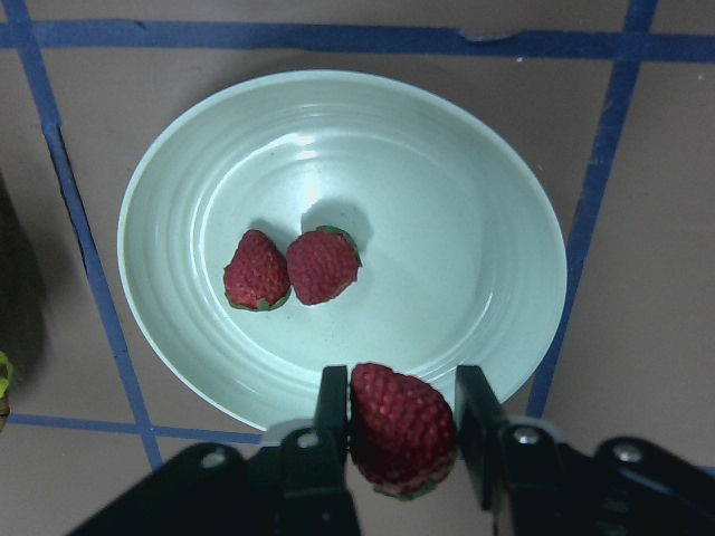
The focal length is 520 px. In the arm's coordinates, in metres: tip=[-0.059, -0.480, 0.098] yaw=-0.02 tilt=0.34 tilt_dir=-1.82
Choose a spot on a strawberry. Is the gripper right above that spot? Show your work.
Strawberry: at (403, 434)
Spot straight below the gripper: (403, 393)
Error right in the picture ≈ 0.001 m
Error up in the picture ≈ 0.013 m (as if seen from straight overhead; perspective puts the point's pixel below the landing spot)
Picture right, in the arm's axes = (cos(yaw), sin(yaw)) = (cos(-0.02), sin(-0.02)) = (1.000, -0.020)
Picture up, in the arm's axes = (-sin(yaw), cos(yaw)) = (0.020, 1.000)
Move = error right · picture right + error up · picture up = 0.001 · (1.000, -0.020) + 0.013 · (0.020, 1.000) = (0.001, 0.013) m
Goal = tip + move = (-0.059, -0.480) + (0.001, 0.013) = (-0.058, -0.467) m
Length of the move = √(0.001² + 0.013²) = 0.013 m
Lined up (within 0.02 m)? 0.013 < 0.02, so yes
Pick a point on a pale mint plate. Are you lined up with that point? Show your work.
Pale mint plate: at (288, 153)
Spot straight below the gripper: (403, 393)
Error right in the picture ≈ -0.051 m
Error up in the picture ≈ 0.045 m
Picture right, in the arm's axes = (cos(yaw), sin(yaw)) = (cos(-0.02), sin(-0.02)) = (1.000, -0.020)
Picture up, in the arm's axes = (-sin(yaw), cos(yaw)) = (0.020, 1.000)
Move = error right · picture right + error up · picture up = -0.051 · (1.000, -0.020) + 0.045 · (0.020, 1.000) = (-0.050, 0.046) m
Goal = tip + move = (-0.059, -0.480) + (-0.050, 0.046) = (-0.109, -0.434) m
Length of the move = √((-0.050)² + 0.046²) = 0.068 m
Lined up (within 0.02 m)? 0.068 ≥ 0.02, so no
